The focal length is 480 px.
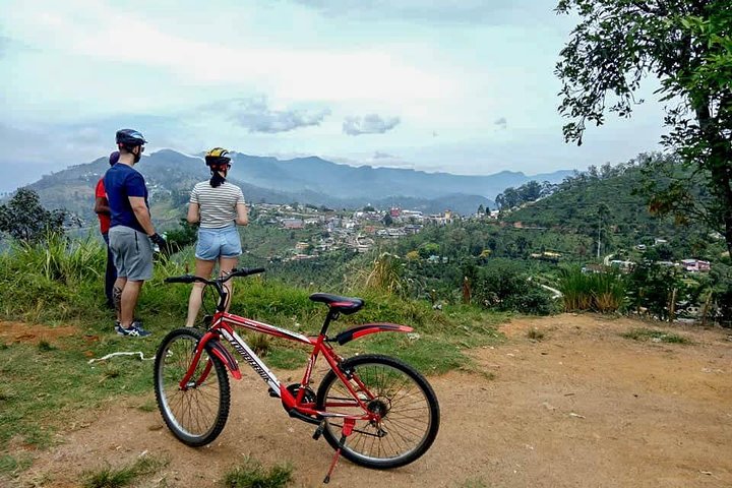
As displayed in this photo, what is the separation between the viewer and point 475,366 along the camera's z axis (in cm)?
488

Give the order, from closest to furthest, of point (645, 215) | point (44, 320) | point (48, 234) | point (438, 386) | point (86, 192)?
point (438, 386) < point (44, 320) < point (48, 234) < point (645, 215) < point (86, 192)

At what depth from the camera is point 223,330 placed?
3.08 meters

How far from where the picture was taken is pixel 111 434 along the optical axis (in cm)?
314

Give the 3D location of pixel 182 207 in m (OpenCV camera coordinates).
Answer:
(-16.40, -3.23, 42.53)

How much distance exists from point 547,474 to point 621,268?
622 centimetres

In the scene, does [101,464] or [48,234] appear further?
[48,234]

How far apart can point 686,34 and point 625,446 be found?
4680 millimetres

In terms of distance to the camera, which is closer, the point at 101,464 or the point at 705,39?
the point at 101,464

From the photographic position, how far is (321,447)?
3137 millimetres

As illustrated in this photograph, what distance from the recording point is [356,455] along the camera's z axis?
9.57 feet

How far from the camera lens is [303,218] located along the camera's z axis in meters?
40.7

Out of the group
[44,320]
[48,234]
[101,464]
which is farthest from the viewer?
[48,234]

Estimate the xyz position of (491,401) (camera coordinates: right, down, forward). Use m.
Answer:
(1.07, 1.34, 4.05)

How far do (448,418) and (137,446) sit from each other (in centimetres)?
217

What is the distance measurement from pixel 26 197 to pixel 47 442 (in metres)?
8.23

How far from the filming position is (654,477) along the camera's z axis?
2930mm

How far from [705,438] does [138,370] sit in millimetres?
4569

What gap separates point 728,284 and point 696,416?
15.3 ft

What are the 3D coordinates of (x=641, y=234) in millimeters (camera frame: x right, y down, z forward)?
(10630, -373, 18391)

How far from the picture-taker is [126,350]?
472 centimetres

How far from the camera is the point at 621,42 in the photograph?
6.22 m
